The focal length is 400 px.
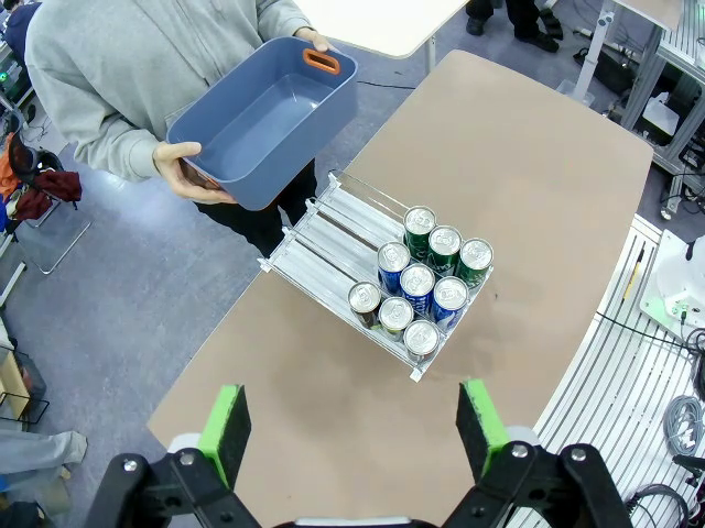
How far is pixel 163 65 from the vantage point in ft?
1.784

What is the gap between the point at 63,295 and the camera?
1935mm

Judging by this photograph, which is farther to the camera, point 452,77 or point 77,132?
point 452,77

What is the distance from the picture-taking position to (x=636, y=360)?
0.719 metres

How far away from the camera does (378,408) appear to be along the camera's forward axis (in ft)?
2.163

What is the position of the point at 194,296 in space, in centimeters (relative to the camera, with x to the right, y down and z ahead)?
(-76.6, 14.1, 179.9)

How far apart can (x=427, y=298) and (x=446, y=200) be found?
0.271 meters

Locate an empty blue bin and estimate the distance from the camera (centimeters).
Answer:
[270, 111], 66.8 centimeters

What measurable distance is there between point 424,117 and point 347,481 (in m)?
0.782

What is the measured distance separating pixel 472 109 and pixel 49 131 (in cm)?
354.9

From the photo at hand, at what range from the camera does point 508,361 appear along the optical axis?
25.69 inches

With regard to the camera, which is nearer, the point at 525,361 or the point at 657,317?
the point at 525,361

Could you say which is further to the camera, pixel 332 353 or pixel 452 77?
pixel 452 77

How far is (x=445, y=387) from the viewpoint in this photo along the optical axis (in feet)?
2.145

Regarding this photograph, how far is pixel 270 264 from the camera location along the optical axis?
2.556ft

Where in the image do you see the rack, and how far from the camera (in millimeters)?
(331, 238), 784 millimeters

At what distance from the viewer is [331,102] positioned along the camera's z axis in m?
0.558

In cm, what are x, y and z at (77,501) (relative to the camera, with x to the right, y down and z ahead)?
(-146.3, 124.0, 145.9)

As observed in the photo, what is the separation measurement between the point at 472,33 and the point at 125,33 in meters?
2.376
